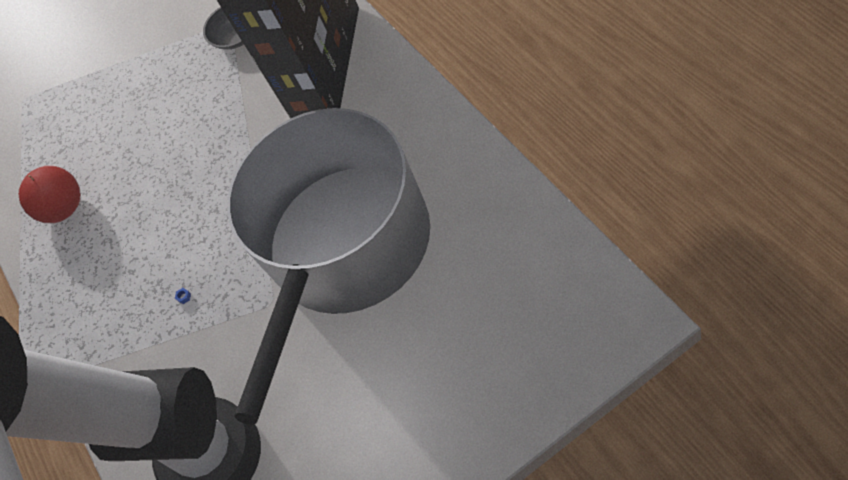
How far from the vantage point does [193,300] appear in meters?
1.121

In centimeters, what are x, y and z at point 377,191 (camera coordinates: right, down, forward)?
(-5.5, -5.7, 112.6)

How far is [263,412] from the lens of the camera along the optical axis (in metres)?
1.025

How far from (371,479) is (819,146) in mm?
1204

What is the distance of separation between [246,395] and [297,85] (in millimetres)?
410

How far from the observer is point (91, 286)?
1.170 m

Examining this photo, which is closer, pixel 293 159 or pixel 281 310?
pixel 281 310

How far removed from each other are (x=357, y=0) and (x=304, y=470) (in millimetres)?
645

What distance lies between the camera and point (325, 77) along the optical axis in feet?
3.810

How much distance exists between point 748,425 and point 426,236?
78.0cm

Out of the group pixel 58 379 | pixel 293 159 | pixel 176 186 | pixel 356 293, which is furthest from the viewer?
pixel 176 186

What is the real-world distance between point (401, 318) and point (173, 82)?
1.689 feet

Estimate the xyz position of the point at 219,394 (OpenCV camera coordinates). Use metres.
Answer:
(-0.224, 0.170, 1.050)

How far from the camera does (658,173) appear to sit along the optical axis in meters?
1.831

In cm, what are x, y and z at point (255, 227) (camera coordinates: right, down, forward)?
(-19.1, -1.4, 108.6)

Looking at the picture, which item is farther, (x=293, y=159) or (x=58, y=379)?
(x=293, y=159)

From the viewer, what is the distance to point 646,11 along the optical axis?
2.032 meters

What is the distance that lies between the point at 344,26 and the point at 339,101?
10.3 cm

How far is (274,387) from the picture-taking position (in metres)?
1.037

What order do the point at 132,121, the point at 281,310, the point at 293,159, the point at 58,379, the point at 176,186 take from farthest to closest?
1. the point at 132,121
2. the point at 176,186
3. the point at 293,159
4. the point at 281,310
5. the point at 58,379

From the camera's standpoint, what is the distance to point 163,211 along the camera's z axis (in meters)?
1.200

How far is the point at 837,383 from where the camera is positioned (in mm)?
1554

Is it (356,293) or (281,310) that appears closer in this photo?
(281,310)
